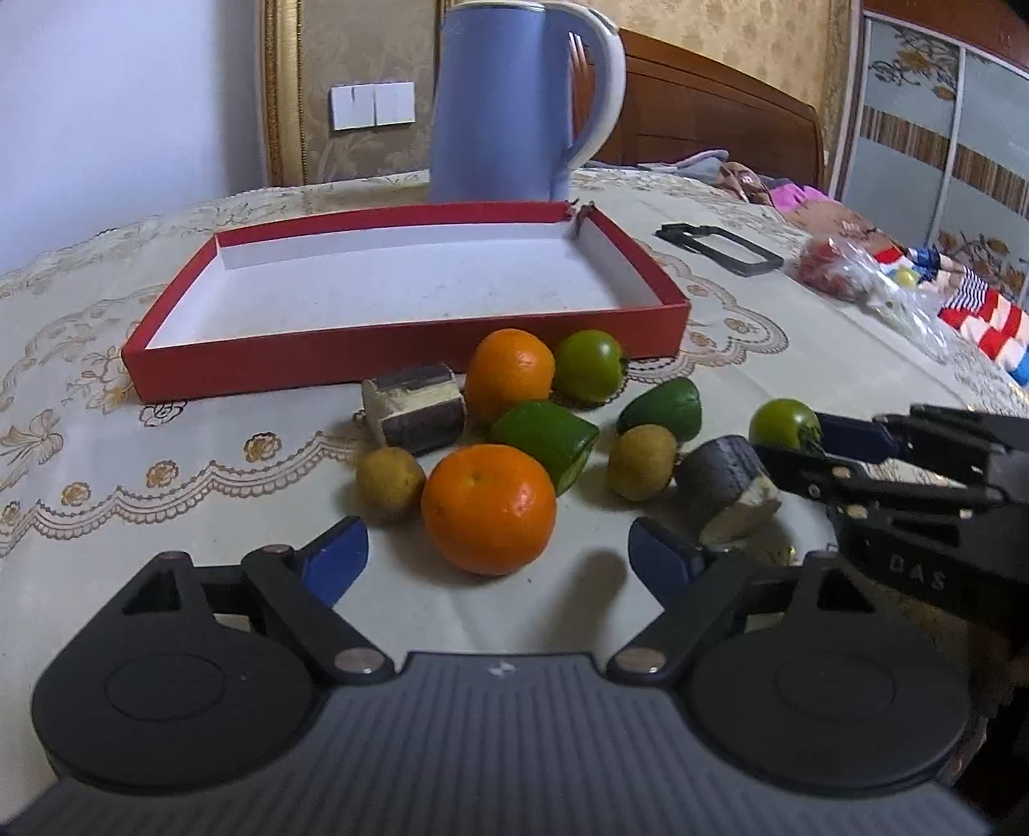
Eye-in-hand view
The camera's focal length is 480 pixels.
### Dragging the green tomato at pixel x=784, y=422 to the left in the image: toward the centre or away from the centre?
toward the centre

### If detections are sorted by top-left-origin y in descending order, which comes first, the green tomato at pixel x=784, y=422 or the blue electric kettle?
the green tomato

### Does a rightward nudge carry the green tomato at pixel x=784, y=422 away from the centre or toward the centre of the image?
away from the centre

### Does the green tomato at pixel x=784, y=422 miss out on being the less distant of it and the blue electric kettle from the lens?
no

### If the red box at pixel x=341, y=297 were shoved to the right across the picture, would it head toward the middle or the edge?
the middle

